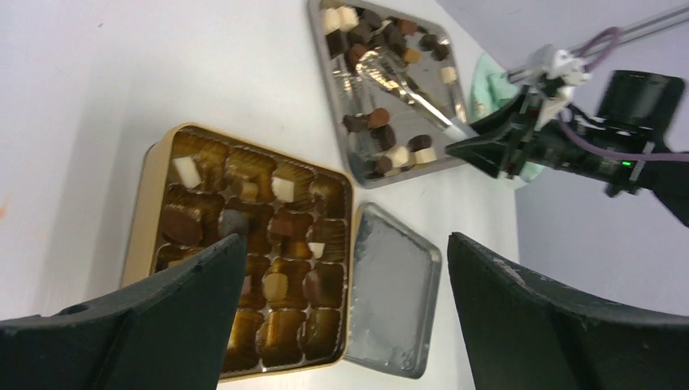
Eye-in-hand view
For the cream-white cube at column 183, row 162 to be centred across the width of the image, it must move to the right.
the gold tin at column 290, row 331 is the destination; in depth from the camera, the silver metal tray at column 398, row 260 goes closer
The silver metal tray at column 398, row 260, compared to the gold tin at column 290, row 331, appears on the right side in the image.
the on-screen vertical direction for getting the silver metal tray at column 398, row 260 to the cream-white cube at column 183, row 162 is up
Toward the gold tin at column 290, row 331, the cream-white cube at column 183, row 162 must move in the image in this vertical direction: down.
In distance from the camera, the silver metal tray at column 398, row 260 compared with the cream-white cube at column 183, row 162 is farther.
